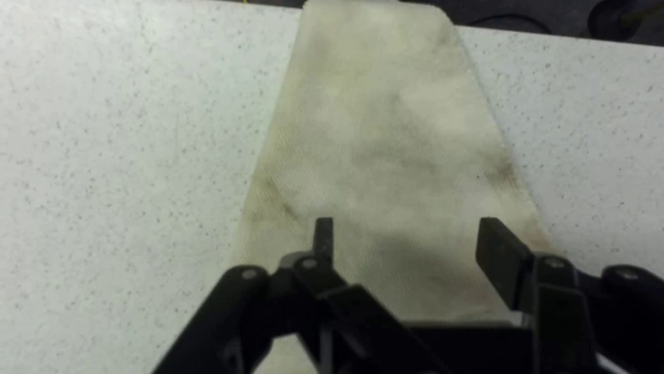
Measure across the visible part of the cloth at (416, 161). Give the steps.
True size ~ 17.0 cm
Edge pixels: (272, 117), (530, 197)
Apparent size = sqrt((530 - 272)**2 + (197 - 117)**2) = 270 px
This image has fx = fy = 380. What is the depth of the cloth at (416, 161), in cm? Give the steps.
Distance from the camera = focal length * true size / apparent size = 380 * 17.0 / 270 = 23.9 cm
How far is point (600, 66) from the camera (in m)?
0.231
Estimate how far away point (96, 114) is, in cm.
23.2
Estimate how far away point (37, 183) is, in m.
0.238
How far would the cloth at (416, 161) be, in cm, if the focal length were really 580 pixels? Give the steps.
Distance from the camera = focal length * true size / apparent size = 580 * 17.0 / 270 = 36.5 cm
